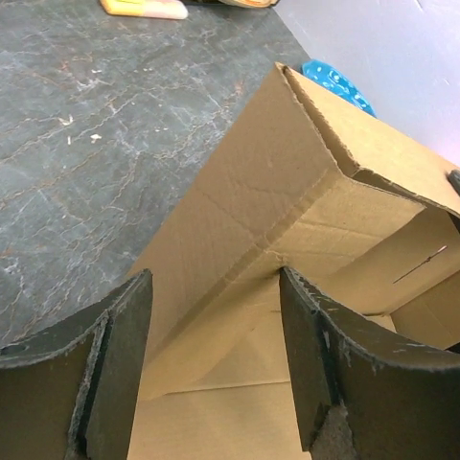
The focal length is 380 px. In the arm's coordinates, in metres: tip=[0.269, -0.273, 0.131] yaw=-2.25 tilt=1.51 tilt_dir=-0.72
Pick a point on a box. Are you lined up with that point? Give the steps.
Box: at (313, 187)
Spot straight below the gripper: (215, 278)
Offset right in the picture ≈ 0.002 m
Offset up in the picture ≈ 0.010 m
Picture right, in the arm's axes = (cos(yaw), sin(yaw)) = (cos(-2.25), sin(-2.25)) = (-0.628, -0.778)
Picture up, in the arm's axes = (-sin(yaw), cos(yaw)) = (0.778, -0.628)
Move = offset right × picture right + offset up × picture up = 0.002 × (-0.628, -0.778) + 0.010 × (0.778, -0.628) = (0.007, -0.008) m
Target = tip + move = (0.269, -0.273) + (0.007, -0.008) = (0.276, -0.281) m
Length of the move = √(0.007² + (-0.008)²) = 0.011 m
Lined up (within 0.02 m)? 0.011 < 0.02, so yes
